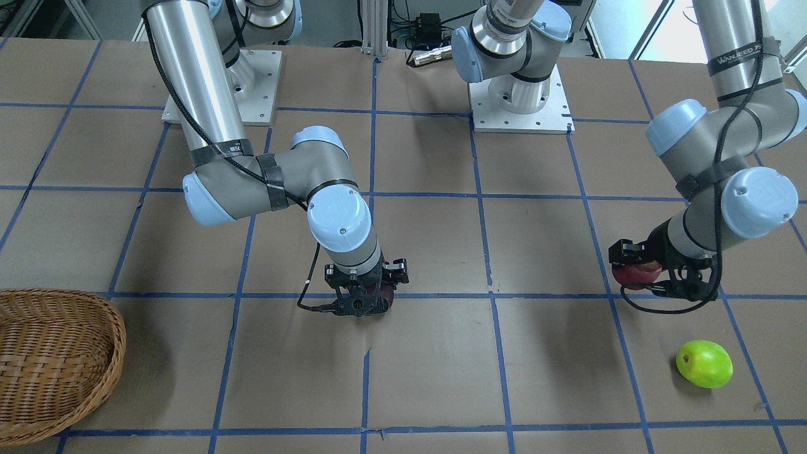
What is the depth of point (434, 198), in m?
0.979
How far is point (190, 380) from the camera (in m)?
0.764
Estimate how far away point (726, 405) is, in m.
0.778
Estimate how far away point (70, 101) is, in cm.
106.3
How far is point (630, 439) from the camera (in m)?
0.745
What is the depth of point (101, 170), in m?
0.962
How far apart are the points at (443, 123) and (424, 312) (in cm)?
48.9
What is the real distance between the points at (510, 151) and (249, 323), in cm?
69.0
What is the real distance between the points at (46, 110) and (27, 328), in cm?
56.5
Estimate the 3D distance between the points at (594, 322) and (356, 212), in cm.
56.2
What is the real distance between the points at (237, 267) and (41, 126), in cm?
62.7
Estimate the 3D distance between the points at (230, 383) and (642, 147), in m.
1.050
